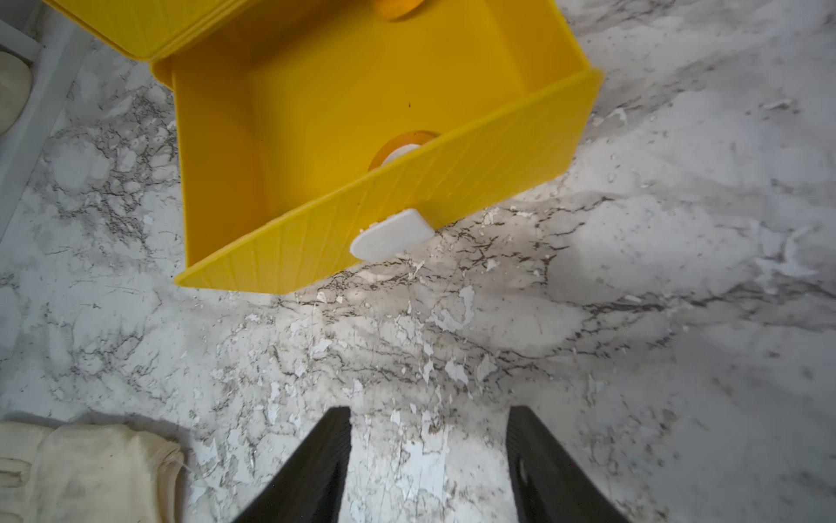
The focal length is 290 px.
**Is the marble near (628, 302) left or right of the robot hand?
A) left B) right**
B

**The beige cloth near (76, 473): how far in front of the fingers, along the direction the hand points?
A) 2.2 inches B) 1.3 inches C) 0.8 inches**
A

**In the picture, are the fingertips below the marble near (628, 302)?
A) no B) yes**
B

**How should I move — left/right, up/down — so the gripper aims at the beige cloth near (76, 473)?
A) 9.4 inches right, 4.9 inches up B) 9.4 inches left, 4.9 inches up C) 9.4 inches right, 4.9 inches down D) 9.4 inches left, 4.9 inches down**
D

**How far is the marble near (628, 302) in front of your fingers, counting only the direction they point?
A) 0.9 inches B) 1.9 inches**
B

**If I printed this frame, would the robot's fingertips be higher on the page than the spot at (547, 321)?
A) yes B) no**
B

